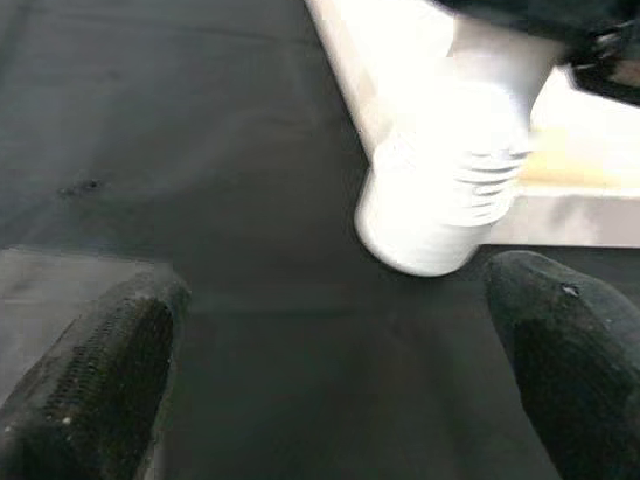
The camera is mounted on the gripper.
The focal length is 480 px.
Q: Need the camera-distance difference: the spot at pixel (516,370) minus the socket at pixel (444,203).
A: Roughly -3.8 in.
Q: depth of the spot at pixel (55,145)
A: 8.6 in.
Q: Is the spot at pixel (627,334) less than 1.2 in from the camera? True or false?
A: False.
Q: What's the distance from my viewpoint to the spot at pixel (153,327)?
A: Close to 3.2 in.
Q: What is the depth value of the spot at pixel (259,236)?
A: 8.5 in from the camera.
